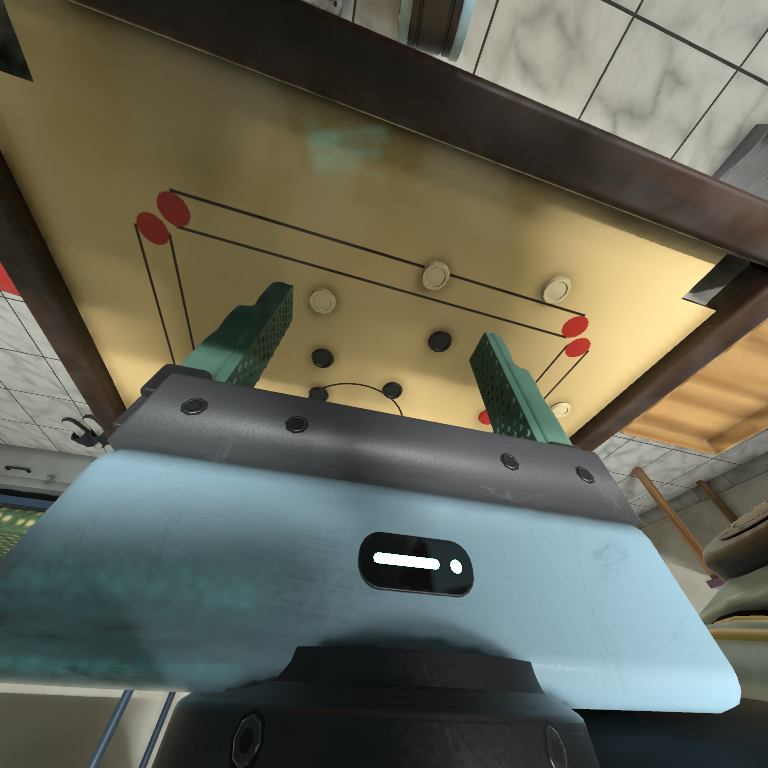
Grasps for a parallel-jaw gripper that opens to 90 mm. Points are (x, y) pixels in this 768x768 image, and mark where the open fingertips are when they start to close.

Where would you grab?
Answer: [[316, 342], [329, 369]]

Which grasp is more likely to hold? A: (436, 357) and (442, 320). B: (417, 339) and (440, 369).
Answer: A

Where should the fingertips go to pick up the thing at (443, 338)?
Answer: [[419, 344], [460, 334]]

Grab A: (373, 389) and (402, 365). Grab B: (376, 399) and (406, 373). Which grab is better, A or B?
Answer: B

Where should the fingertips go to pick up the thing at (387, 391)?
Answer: [[378, 394], [406, 382]]

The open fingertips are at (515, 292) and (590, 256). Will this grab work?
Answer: No

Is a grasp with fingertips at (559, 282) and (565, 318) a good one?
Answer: No

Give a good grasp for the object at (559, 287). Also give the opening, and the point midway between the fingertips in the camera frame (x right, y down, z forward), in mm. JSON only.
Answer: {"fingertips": [[527, 297], [581, 278]], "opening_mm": 56, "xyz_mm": [190, -107, 311]}

